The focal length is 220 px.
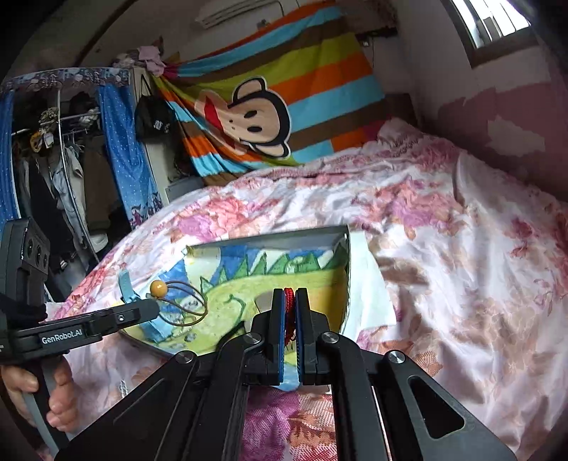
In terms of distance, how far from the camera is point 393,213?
0.414 m

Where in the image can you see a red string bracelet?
(289, 301)

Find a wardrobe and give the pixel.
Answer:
[64, 170]

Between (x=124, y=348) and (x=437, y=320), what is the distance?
1.342ft

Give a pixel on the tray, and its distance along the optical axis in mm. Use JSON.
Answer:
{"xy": [341, 232], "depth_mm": 328}

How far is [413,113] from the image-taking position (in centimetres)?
125.1

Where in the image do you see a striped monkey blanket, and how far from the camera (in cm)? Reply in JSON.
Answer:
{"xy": [270, 106], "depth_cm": 136.4}

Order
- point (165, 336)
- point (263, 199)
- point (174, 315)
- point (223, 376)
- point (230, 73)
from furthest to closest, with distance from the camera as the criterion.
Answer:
point (230, 73) → point (263, 199) → point (174, 315) → point (165, 336) → point (223, 376)

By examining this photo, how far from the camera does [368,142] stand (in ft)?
4.073

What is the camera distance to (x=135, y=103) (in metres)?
1.026

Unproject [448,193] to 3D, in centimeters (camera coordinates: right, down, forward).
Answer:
(47.0, -13.2, 49.1)

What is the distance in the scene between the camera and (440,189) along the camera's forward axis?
0.528 meters

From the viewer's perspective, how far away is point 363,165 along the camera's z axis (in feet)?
3.317

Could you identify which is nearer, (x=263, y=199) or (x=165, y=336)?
(x=165, y=336)

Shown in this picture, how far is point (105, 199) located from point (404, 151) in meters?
1.684

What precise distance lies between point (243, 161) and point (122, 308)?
4.526 ft

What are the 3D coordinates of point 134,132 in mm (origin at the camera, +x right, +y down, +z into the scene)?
(-951, -676, 1003)

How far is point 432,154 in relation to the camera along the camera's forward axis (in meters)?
0.791

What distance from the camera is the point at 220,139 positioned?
1.363m

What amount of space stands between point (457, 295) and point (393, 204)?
12.12 inches
